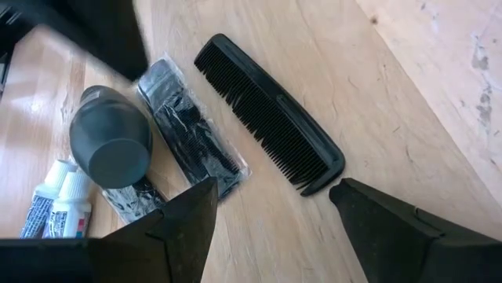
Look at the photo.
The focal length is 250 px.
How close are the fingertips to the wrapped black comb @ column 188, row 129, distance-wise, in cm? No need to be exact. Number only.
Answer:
8
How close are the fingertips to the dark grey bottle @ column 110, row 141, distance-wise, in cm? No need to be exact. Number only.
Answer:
9
